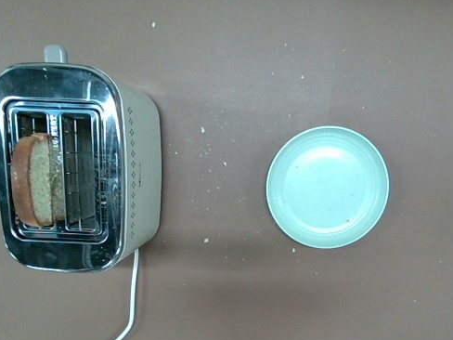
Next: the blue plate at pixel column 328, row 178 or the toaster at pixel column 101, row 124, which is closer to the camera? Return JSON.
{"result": "toaster"}
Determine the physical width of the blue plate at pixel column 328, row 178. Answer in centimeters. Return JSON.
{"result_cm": 19.8}
